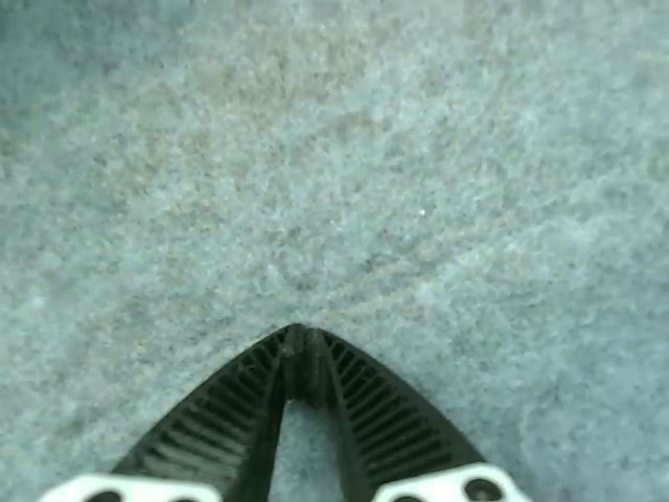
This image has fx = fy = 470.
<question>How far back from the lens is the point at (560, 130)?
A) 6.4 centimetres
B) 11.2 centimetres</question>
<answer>B) 11.2 centimetres</answer>
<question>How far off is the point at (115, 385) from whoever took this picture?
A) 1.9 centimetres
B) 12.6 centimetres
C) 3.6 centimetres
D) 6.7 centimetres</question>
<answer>B) 12.6 centimetres</answer>
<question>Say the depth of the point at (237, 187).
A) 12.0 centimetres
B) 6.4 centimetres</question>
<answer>A) 12.0 centimetres</answer>
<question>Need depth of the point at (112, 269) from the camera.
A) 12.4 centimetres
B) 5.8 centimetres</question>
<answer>A) 12.4 centimetres</answer>
